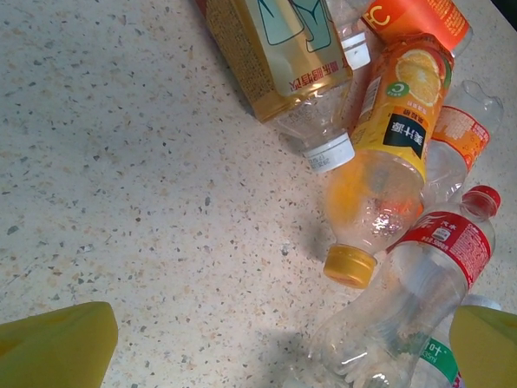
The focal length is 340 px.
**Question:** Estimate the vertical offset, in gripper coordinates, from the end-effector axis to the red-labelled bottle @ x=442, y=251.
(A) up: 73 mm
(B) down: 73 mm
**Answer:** B

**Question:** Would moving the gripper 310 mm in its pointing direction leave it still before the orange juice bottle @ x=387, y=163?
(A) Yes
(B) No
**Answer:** B

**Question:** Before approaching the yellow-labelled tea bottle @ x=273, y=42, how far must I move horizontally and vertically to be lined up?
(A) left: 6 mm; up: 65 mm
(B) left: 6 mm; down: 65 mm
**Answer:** A

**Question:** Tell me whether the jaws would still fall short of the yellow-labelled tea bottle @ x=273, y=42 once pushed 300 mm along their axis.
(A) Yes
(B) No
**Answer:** B

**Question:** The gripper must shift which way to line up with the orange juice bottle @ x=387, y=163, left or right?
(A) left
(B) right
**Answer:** B

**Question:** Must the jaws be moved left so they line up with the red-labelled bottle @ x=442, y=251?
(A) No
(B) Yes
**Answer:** A

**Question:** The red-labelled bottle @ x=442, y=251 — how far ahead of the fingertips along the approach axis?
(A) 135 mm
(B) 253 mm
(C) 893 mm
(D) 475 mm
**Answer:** A

